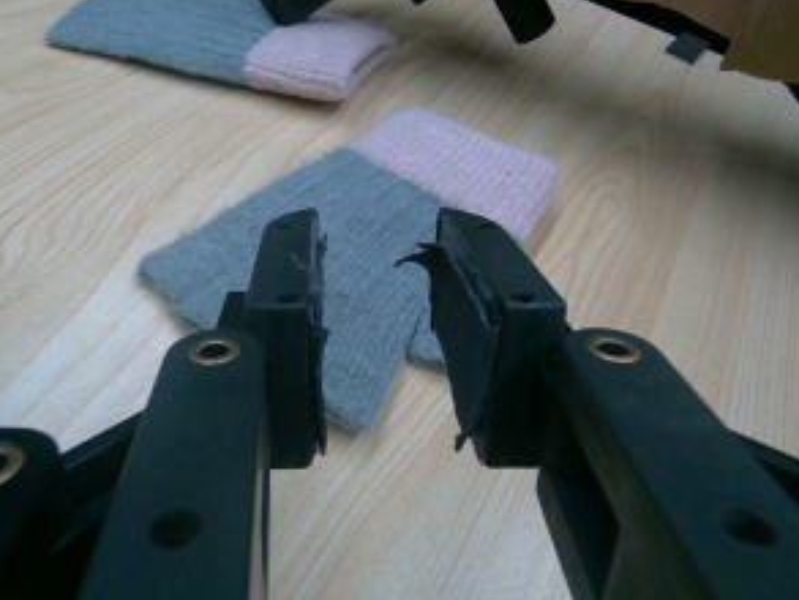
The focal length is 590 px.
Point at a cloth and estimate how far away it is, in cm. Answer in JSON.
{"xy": [194, 28], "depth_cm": 29.0}
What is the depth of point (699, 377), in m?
0.209
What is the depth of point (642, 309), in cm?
22.7
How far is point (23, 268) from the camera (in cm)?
18.9
